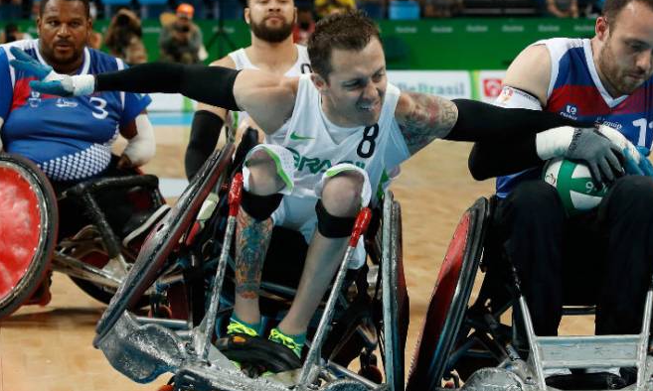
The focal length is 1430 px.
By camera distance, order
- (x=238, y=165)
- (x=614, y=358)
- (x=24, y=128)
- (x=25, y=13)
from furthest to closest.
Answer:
(x=25, y=13)
(x=24, y=128)
(x=238, y=165)
(x=614, y=358)

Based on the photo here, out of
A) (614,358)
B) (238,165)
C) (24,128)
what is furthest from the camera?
(24,128)

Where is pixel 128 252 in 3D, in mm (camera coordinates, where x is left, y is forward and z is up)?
(928, 6763, -268)

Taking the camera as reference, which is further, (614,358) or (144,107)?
(144,107)

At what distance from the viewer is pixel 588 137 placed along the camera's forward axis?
14.6ft

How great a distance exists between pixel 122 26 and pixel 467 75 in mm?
5367

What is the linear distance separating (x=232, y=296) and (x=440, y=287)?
79cm

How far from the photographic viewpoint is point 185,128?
729 inches

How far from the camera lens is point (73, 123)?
685 centimetres

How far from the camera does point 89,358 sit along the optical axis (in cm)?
592

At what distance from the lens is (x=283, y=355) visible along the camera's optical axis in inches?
175

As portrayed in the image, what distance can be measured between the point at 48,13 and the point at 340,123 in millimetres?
2573

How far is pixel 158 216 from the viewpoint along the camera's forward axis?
6670 millimetres

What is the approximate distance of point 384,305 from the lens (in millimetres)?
4360

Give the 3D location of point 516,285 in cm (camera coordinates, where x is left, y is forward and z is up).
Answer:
(-59, 444, -28)

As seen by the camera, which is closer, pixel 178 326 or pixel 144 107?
pixel 178 326

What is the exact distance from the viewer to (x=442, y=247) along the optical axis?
887 centimetres

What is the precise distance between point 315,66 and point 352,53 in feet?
0.50

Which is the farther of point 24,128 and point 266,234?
point 24,128

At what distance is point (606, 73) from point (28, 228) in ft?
9.56

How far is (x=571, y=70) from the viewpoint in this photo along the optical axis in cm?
479

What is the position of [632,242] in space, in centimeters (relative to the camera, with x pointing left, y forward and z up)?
(-93, 435, -14)

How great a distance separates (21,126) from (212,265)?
216cm
